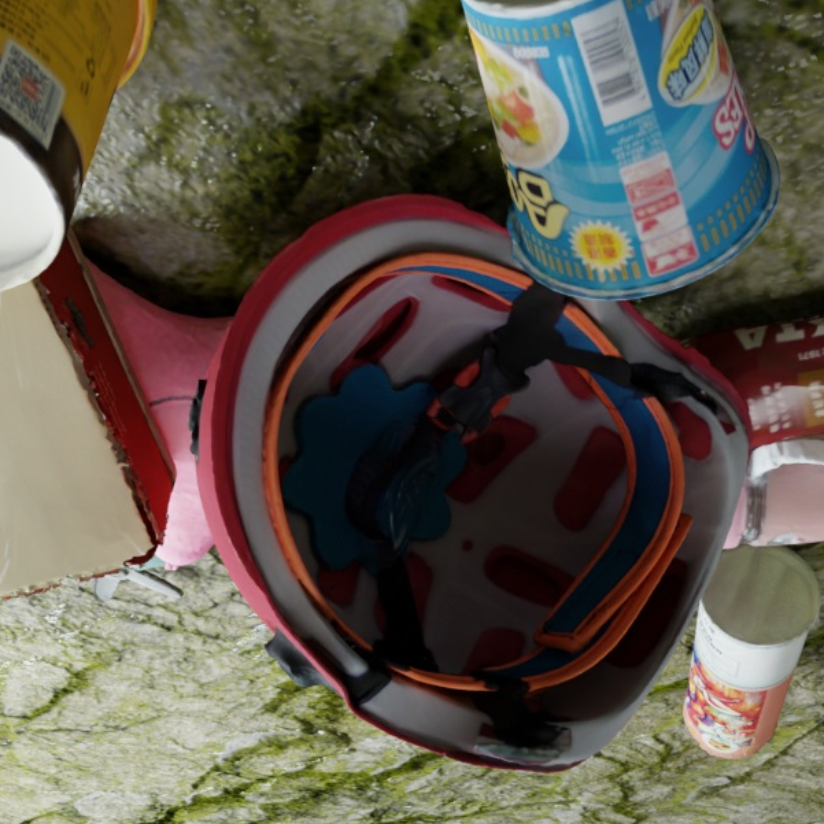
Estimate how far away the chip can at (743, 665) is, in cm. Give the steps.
Edges: (786, 548), (708, 753)
Actual span parallel to the image plane ≈ 14.8 cm
Apparent span = √((786 - 708)² + (753 - 548)²) = 219 px
Focal length ≈ 1260 px
Depth = focal length · actual span / apparent span = 1260 · 14.8 / 219 = 85.2 cm
